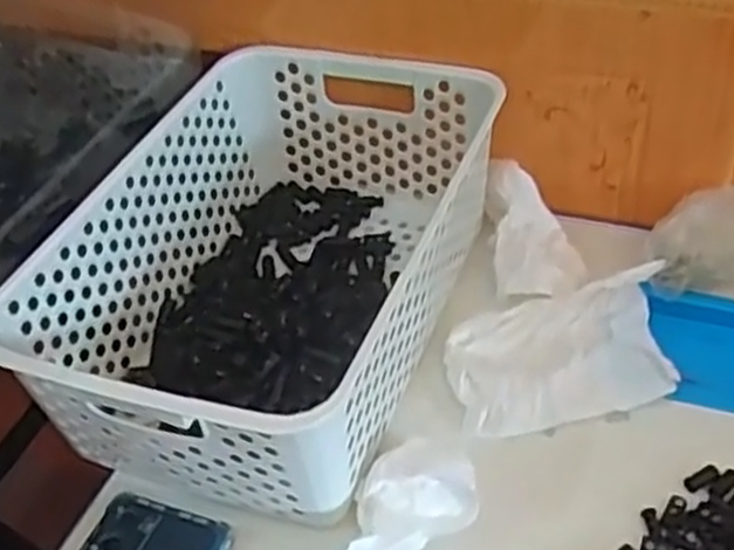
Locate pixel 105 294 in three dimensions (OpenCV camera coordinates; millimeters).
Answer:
(-162, 12, 571)

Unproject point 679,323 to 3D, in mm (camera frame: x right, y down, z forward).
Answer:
(216, 34, 618)

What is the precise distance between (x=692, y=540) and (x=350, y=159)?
1.245 ft

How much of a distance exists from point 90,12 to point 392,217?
0.29m

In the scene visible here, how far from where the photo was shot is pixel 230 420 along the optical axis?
1.405ft

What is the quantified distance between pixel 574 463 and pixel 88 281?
0.31 meters

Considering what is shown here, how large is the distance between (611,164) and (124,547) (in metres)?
0.40

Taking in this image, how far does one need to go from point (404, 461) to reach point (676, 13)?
31.7 cm

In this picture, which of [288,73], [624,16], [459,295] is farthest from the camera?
[288,73]

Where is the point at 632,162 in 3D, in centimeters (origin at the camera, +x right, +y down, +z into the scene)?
(18.5, -7.9, 62.5)

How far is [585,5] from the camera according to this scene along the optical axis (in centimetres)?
56.5

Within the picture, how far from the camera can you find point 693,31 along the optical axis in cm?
55.0

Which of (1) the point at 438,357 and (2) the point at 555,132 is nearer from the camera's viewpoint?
(1) the point at 438,357

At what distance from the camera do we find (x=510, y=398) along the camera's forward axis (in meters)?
0.53

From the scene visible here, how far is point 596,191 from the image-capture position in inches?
25.72

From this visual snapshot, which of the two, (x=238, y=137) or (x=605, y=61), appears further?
(x=238, y=137)

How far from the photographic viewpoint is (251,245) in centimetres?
68.1

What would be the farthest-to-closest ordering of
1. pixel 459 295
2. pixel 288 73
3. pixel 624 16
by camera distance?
pixel 288 73 → pixel 459 295 → pixel 624 16

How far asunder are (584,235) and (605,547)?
0.823ft

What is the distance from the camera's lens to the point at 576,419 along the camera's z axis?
52.6 centimetres

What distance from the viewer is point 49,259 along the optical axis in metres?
0.53

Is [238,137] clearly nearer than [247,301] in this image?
No

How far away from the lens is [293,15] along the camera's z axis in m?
0.72
